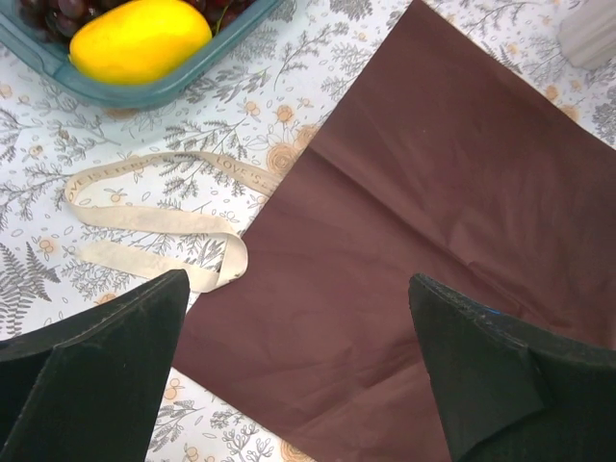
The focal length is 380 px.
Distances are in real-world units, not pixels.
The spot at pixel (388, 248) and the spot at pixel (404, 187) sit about 7.7 cm from each other.
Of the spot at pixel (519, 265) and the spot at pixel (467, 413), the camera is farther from the spot at pixel (519, 265).
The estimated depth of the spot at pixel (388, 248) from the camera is 43.3 cm.
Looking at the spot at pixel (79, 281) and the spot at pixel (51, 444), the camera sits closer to the spot at pixel (51, 444).
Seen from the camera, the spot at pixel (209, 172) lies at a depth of 40.3 cm.
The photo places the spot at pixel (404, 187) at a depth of 44.6 cm.
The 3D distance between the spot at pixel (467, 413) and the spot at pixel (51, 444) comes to 9.5 cm.
